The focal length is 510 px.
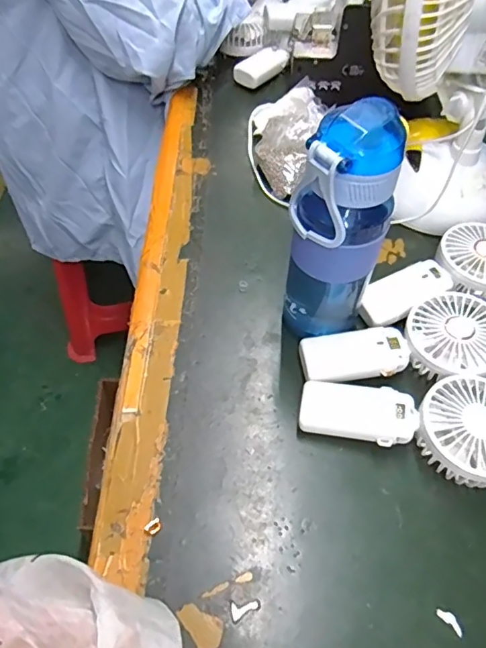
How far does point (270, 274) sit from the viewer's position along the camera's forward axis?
551 mm

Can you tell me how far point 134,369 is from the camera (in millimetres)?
475

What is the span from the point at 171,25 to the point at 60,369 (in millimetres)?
856

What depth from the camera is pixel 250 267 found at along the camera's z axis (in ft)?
1.814

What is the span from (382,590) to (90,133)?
73.5 centimetres

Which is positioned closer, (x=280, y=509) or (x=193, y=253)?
(x=280, y=509)

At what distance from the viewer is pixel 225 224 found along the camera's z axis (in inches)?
23.37

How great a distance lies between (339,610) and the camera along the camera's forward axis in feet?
1.184

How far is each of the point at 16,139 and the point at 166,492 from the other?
66.7 cm

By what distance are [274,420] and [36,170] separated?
2.106 ft

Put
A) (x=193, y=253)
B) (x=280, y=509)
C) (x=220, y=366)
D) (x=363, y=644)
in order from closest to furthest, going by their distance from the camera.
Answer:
(x=363, y=644), (x=280, y=509), (x=220, y=366), (x=193, y=253)

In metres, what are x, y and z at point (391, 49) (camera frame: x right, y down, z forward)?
(0.137, -0.254, 0.470)

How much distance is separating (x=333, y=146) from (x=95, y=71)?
540mm

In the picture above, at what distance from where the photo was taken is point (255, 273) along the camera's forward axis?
54.9 centimetres

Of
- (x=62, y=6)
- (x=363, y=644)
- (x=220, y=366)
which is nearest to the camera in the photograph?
(x=363, y=644)

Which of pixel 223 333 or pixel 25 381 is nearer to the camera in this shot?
pixel 223 333

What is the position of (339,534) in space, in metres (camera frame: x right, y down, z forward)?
(0.075, 0.163, 0.392)

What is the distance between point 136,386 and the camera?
0.465m

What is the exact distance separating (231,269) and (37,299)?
1.057 metres

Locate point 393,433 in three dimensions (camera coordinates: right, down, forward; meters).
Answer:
(0.123, 0.090, 0.414)

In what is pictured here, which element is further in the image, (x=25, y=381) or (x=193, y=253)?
(x=25, y=381)

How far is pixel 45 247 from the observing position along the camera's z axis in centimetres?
97.3

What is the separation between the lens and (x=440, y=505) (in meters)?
0.408
